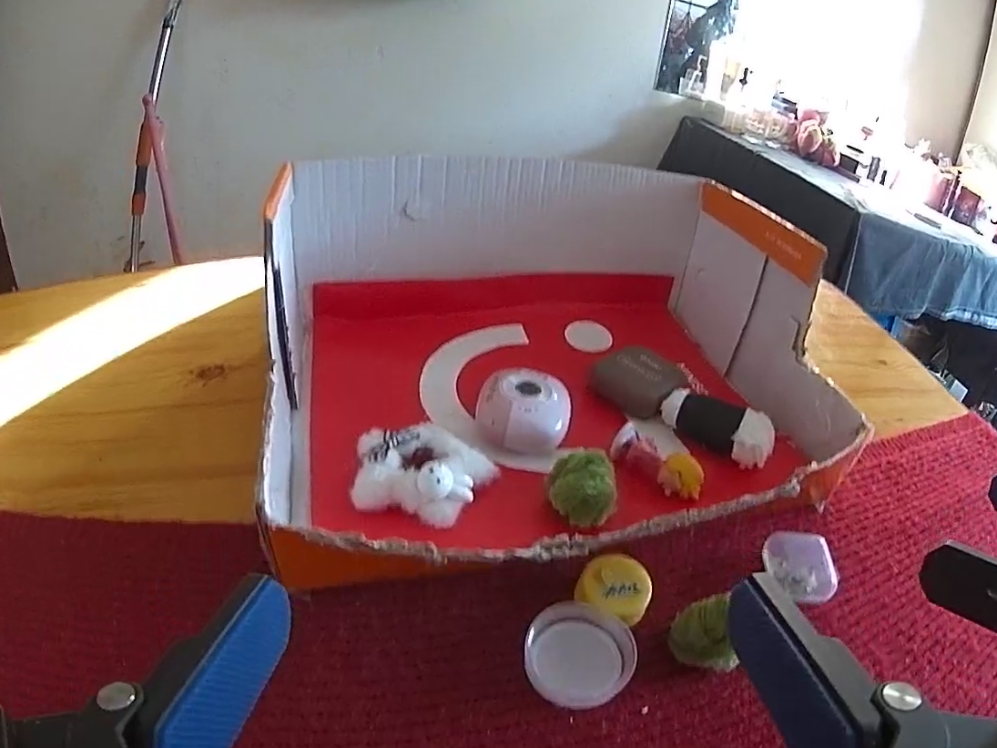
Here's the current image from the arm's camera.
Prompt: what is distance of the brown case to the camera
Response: 31.5 cm

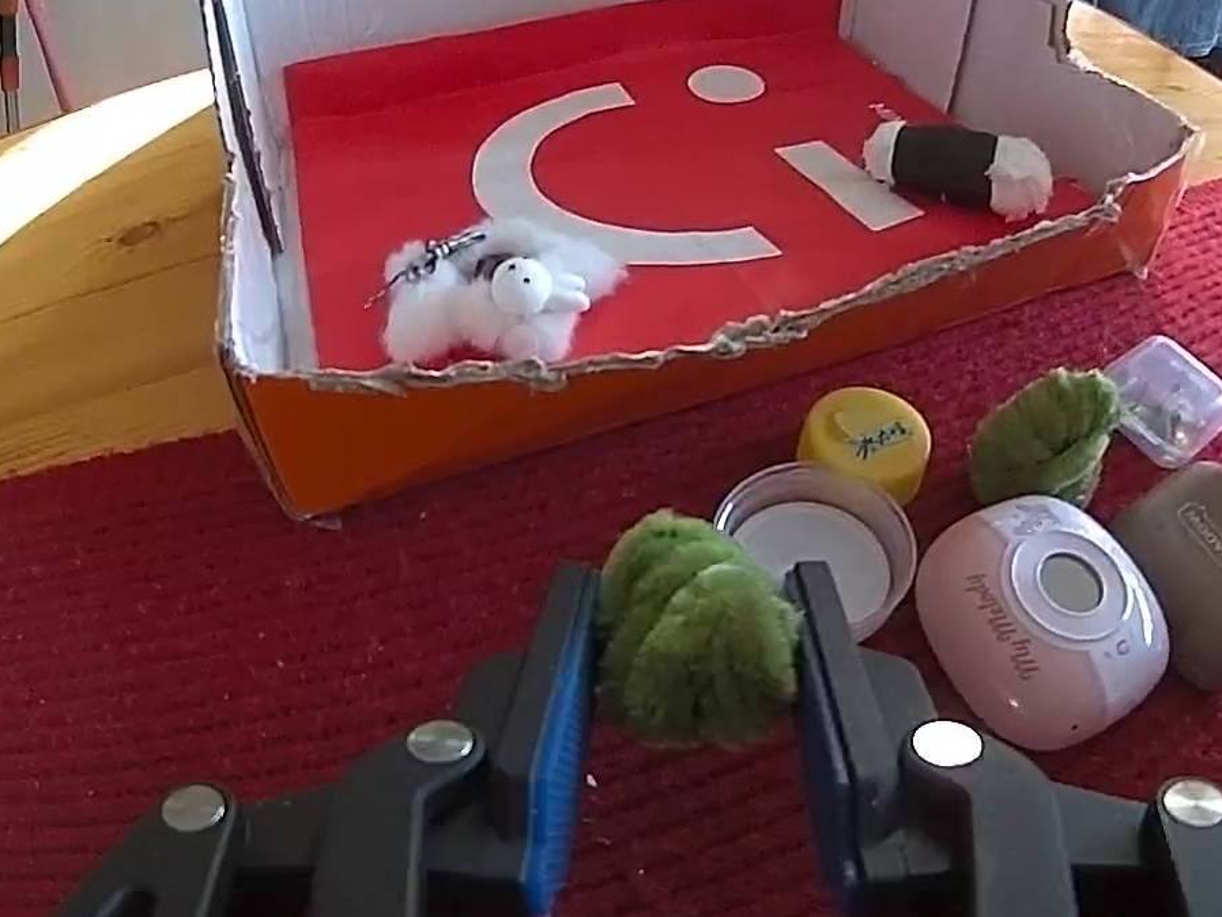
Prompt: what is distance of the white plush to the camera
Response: 19.5 cm

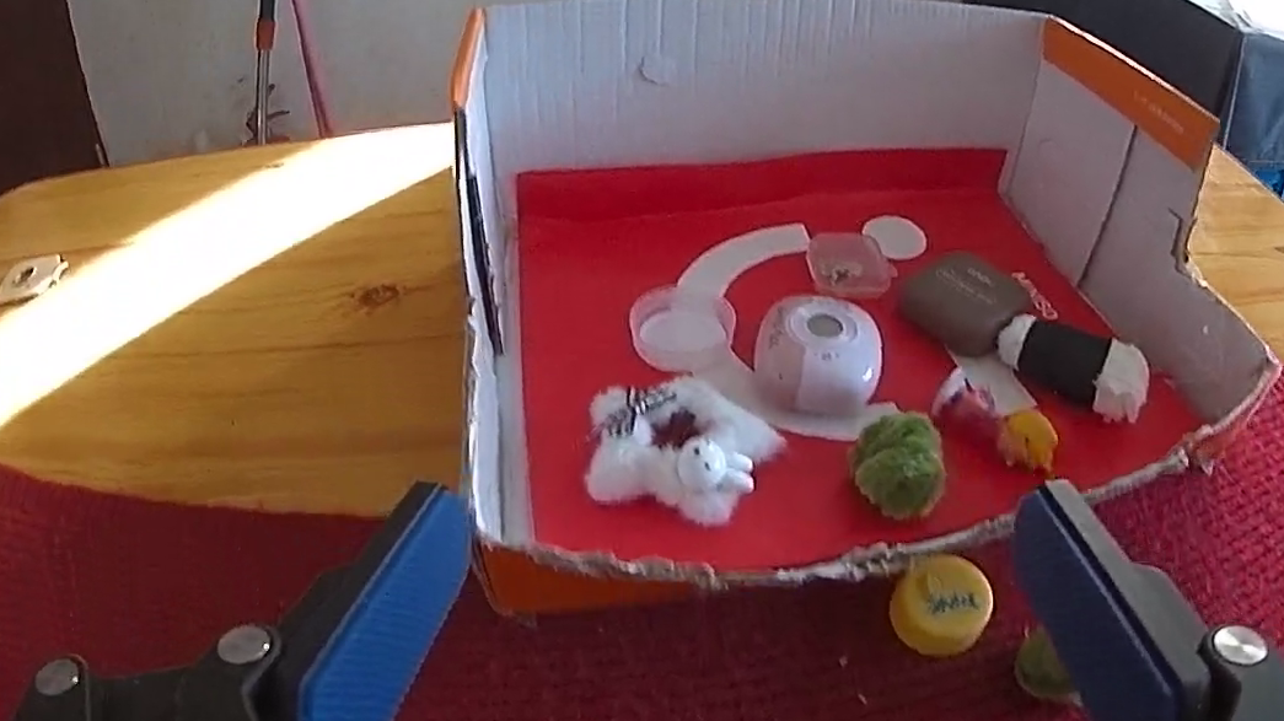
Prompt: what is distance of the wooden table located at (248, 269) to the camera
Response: 32.3 cm

